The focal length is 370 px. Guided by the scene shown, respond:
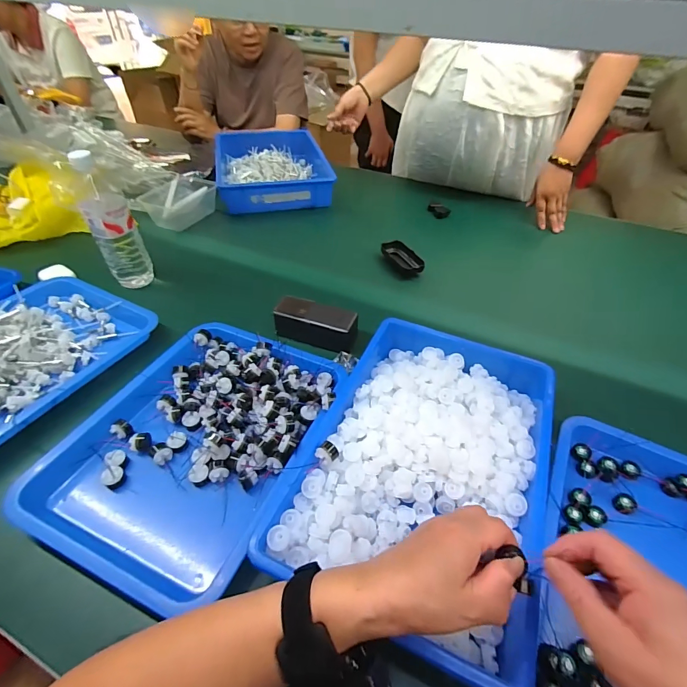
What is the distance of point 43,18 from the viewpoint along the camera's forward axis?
162.0 cm

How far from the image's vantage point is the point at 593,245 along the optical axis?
89.0cm

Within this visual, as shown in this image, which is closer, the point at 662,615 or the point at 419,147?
the point at 662,615

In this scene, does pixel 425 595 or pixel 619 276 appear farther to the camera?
pixel 619 276

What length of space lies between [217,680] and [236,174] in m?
1.086

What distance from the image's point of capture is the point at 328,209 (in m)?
1.044

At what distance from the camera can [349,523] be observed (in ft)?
1.176

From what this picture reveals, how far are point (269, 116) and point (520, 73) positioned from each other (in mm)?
872

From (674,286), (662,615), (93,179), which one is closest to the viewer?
(662,615)

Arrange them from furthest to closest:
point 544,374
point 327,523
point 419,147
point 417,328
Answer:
1. point 419,147
2. point 417,328
3. point 544,374
4. point 327,523

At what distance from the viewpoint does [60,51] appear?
5.394 ft

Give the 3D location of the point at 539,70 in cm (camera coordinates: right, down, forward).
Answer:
(43.2, -59.9, 80.7)

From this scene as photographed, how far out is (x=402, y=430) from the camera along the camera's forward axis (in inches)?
16.52

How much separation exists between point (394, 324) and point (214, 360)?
270 mm

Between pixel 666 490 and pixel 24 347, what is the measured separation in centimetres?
85.8

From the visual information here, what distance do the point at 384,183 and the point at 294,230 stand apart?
321 mm

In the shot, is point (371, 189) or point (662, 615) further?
point (371, 189)

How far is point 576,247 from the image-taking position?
0.898 meters

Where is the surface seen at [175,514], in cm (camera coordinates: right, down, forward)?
(-18.7, 19.2, 41.5)

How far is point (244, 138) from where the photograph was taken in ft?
3.879

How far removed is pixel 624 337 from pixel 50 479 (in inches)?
41.84

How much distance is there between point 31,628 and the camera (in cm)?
46.5

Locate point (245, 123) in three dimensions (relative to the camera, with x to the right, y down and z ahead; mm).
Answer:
(-353, -799, 1371)
